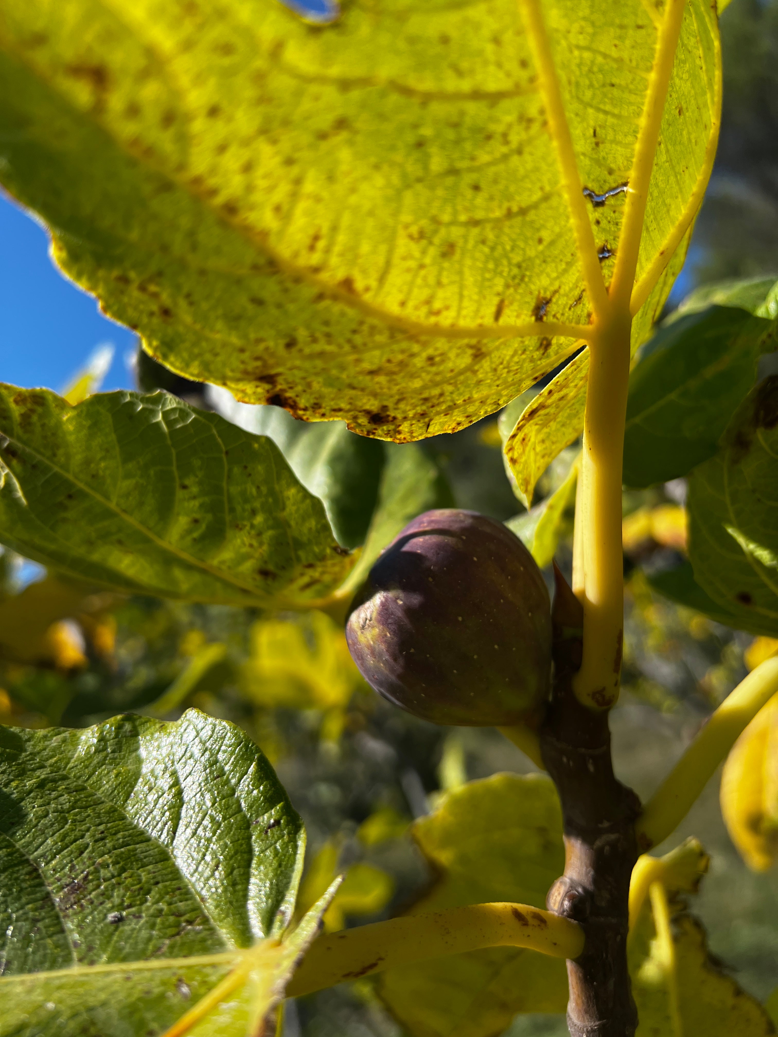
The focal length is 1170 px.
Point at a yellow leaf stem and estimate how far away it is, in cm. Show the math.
Position in the image: (432, 941)
Opposite edges: (303, 961), (575, 922)
Size in pixels = sqrt((575 - 303)^2 + (961 - 922)^2) = 275 px
Physical size ≈ 4.7 cm
Depth = focal length * physical size / size in pixels = 1170 * 4.7 / 275 = 20.0 cm
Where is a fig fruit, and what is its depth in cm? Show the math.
Position in the image: (456, 622)
Opposite edges: (416, 519), (495, 726)
Size in pixels = sqrt((495 - 416)^2 + (726 - 519)^2) = 222 px
Physical size ≈ 4.5 cm
Depth = focal length * physical size / size in pixels = 1170 * 4.5 / 222 = 23.7 cm
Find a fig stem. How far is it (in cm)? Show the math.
Position in the image: (604, 515)
Opposite edges: (598, 708), (616, 316)
Size in pixels = sqrt((616 - 598)^2 + (708 - 316)^2) = 392 px
Physical size ≈ 7.3 cm
Depth = focal length * physical size / size in pixels = 1170 * 7.3 / 392 = 21.8 cm
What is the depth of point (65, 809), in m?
0.22
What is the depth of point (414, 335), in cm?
19.8
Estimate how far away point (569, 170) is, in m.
0.19
